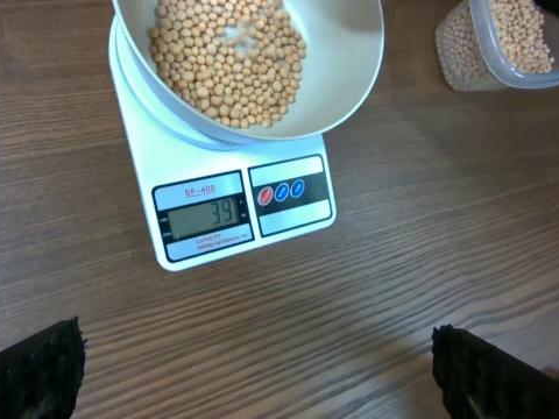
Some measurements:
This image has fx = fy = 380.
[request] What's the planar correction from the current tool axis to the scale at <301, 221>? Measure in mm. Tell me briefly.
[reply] Shift 27 millimetres right and 72 millimetres down.
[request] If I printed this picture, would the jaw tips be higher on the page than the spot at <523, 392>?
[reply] Yes.
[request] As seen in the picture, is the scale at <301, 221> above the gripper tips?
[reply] Yes.
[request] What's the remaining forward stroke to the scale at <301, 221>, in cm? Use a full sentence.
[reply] The forward offset of the scale at <301, 221> from the gripper's fingertips along the tool axis is 20.3 centimetres.
